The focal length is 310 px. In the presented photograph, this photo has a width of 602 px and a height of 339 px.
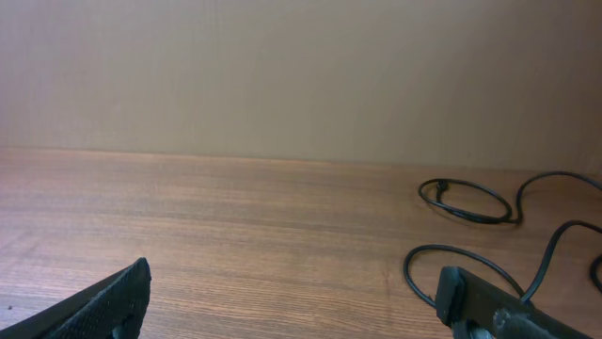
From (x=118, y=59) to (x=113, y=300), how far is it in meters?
0.66

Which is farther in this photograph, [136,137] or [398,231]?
[136,137]

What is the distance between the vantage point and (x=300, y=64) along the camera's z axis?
56.5cm

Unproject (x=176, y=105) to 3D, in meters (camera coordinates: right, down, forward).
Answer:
(-0.250, -0.129, 0.626)

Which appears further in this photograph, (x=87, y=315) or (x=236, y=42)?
(x=236, y=42)

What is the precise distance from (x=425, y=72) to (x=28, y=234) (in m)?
0.67

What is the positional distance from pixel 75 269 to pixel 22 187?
299 mm

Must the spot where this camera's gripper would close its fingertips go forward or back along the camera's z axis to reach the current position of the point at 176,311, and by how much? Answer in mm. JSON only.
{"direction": "forward", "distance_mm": 210}

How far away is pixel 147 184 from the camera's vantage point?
1.798 feet

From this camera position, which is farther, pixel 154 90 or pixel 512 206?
pixel 154 90

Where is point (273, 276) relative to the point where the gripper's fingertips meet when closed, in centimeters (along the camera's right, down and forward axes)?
(-2.8, 8.8, 25.4)

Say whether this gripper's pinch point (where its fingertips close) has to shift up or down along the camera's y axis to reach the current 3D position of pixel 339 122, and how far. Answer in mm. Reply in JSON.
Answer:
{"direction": "up", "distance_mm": 126}

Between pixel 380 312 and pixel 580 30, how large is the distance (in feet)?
1.83

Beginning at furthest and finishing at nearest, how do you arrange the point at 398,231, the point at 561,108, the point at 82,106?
1. the point at 82,106
2. the point at 561,108
3. the point at 398,231

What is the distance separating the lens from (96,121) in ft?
2.16

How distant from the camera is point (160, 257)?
375 millimetres

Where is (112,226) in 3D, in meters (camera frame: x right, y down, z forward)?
(-0.264, 0.082, 0.431)

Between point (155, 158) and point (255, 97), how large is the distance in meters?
0.26

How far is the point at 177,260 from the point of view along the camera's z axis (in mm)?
370

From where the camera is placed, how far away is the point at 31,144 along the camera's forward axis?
2.308ft

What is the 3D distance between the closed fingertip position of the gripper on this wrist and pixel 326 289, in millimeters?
258

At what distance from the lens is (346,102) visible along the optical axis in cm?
58.5

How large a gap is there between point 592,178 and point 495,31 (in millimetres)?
343

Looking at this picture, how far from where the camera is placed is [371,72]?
55.7cm

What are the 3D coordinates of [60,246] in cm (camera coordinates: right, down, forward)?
(-30.8, 10.0, 39.2)

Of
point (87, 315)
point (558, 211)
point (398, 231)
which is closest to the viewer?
point (87, 315)

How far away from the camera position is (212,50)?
571mm
